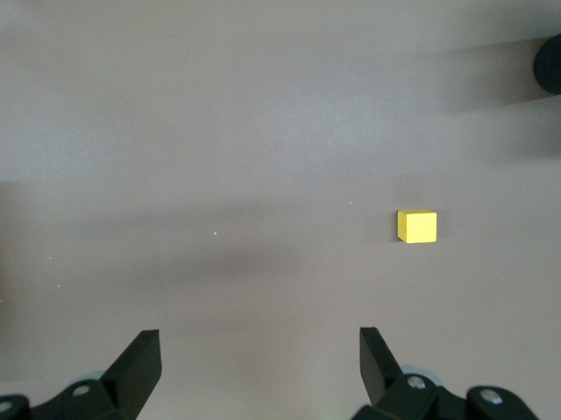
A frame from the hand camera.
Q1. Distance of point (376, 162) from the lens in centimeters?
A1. 58.9 centimeters

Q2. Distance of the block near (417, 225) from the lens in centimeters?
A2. 55.5 centimeters

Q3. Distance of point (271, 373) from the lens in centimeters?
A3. 65.1 centimeters

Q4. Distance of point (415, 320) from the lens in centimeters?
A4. 63.0 centimeters

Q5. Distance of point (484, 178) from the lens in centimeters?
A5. 58.9 centimeters

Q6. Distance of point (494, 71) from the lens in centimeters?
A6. 56.3 centimeters

